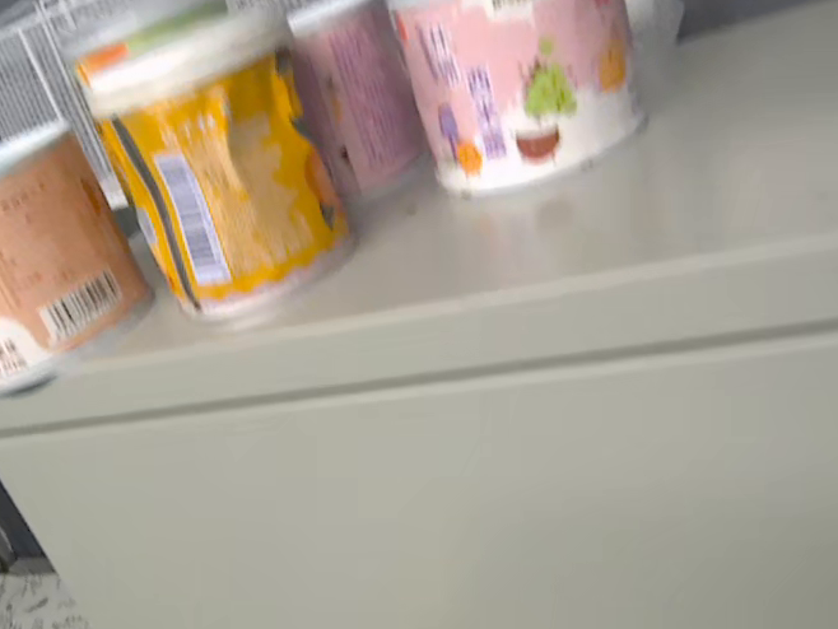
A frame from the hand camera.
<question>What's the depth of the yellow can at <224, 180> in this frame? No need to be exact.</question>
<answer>Around 25 centimetres.</answer>
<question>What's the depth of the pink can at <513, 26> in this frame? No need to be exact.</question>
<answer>Around 26 centimetres.</answer>
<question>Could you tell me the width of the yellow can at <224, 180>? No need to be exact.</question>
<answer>Around 6 centimetres across.</answer>
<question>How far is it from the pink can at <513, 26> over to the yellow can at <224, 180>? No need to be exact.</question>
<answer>It comes to 10 centimetres.</answer>
